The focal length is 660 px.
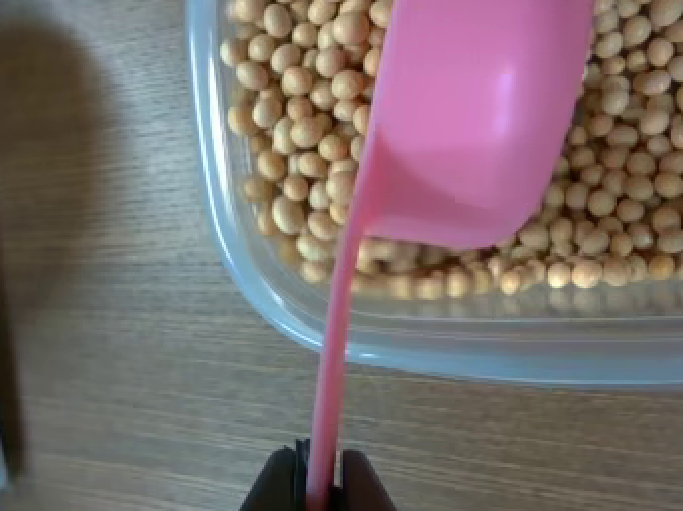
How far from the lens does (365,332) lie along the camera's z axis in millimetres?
142

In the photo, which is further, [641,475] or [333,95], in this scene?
[641,475]

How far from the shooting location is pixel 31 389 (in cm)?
27.6

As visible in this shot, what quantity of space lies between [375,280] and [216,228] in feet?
0.126

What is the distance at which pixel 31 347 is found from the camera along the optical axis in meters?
0.273

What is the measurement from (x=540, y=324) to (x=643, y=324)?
1.9 centimetres

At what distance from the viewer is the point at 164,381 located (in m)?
0.251

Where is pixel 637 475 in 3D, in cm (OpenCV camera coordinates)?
(8.6, 6.4, 19.4)

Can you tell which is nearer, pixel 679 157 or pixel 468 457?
pixel 679 157

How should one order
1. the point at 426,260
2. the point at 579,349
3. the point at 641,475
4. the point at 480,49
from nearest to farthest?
the point at 480,49, the point at 579,349, the point at 426,260, the point at 641,475

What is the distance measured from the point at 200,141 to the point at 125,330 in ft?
0.428

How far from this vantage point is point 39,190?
0.855 ft

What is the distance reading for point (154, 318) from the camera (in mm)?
248

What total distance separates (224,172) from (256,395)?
113 millimetres

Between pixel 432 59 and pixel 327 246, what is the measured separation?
0.052 m

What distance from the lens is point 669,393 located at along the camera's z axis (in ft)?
0.619

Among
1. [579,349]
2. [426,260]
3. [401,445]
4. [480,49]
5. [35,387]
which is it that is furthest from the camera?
[35,387]

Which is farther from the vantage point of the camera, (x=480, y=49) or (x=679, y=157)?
(x=679, y=157)

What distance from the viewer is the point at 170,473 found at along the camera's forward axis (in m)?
0.256

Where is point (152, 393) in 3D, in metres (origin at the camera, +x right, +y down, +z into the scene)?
(-0.074, 0.054, 0.253)

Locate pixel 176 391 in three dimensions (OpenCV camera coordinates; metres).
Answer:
(-0.063, 0.052, 0.249)

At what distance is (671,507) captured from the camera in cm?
19.2

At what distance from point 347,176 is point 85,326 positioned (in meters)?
0.165
